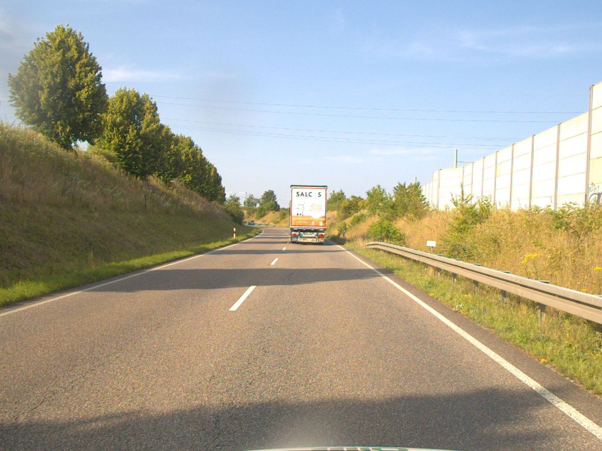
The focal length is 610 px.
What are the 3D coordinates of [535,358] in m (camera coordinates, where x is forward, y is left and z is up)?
(6.94, -2.72, -1.47)

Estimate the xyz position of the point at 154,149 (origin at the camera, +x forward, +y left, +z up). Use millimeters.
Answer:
(53835, 12862, 6386)

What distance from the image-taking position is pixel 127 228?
105ft

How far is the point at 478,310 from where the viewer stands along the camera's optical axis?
393 inches

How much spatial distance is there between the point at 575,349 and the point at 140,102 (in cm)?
5133

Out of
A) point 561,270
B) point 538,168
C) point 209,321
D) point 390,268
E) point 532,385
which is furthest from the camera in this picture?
point 538,168

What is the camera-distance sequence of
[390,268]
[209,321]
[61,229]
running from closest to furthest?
[209,321] < [390,268] < [61,229]

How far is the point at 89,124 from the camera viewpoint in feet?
127

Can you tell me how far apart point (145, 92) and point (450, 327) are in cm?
4948

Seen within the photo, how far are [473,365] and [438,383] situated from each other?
970 mm

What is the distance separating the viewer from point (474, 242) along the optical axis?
24.0 meters

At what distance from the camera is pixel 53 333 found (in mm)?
8304

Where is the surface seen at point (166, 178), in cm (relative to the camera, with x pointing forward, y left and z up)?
(6731, 1474, 494)

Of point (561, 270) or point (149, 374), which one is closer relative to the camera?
point (149, 374)

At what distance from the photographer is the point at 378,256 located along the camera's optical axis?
83.9 ft

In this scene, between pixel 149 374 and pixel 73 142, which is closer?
pixel 149 374

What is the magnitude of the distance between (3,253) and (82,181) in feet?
48.6

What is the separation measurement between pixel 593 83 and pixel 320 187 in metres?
20.3

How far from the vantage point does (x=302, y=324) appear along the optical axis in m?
9.17

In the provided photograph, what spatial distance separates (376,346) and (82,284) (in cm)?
924

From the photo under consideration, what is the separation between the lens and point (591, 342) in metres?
7.45

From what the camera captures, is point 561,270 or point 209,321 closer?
point 209,321

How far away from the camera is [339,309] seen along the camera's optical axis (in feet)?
35.0
